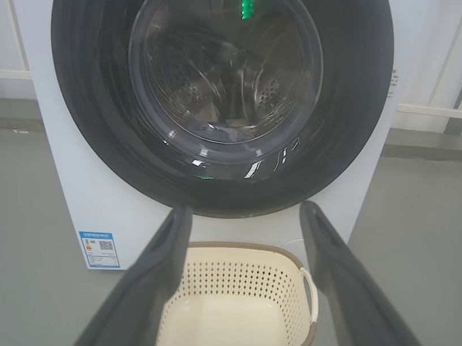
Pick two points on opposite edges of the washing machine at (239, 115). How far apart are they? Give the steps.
True span ≈ 59.6 cm
Endpoints: (42, 115), (392, 115)
Span in the image = 392 - 42 = 350 px
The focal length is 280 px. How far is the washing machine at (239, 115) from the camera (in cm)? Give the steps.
Depth = focal length × true span / span in the image = 280 × 59.6 / 350 = 47.7 cm
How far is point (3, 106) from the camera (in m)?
1.279
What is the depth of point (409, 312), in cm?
64.3
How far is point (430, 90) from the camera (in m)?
1.486
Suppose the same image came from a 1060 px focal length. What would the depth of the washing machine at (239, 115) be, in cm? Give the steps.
Depth = focal length × true span / span in the image = 1060 × 59.6 / 350 = 180.5 cm
